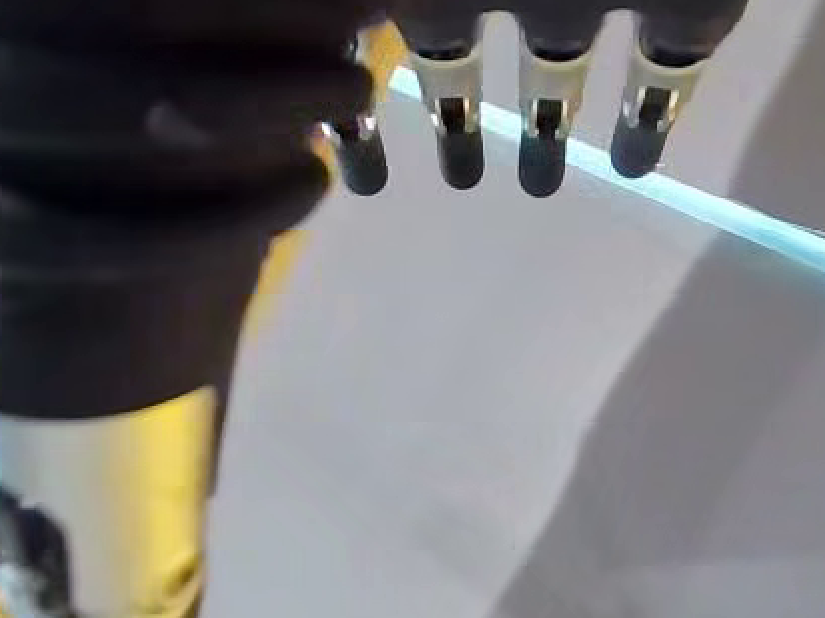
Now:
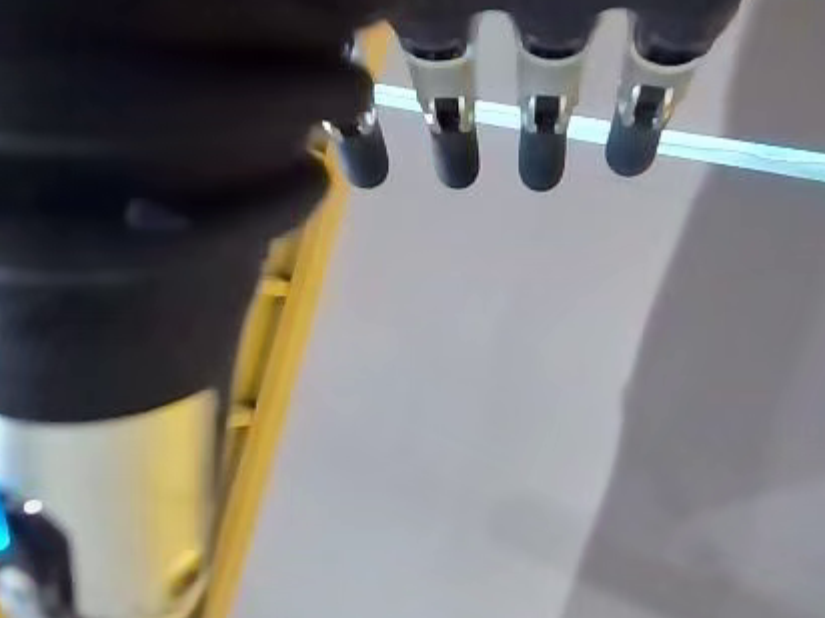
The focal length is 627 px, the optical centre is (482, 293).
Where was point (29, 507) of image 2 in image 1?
on the gripper
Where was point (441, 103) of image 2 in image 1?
on the gripper
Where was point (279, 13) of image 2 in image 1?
on the gripper
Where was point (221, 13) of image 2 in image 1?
on the gripper
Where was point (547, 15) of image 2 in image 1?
on the gripper
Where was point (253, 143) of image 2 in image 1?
on the gripper
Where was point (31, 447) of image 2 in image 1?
on the gripper
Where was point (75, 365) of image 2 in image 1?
on the gripper
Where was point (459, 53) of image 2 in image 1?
on the gripper
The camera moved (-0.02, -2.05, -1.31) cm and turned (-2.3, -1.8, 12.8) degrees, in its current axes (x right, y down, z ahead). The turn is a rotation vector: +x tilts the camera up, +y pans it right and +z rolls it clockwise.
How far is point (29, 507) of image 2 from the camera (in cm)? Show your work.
Same point in image 1: it moves with the camera, so can't triangulate
Depth by eye ≈ 6.5 cm
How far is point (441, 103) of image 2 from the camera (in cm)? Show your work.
Same point in image 1: it moves with the camera, so can't triangulate
Depth by eye ≈ 17.1 cm
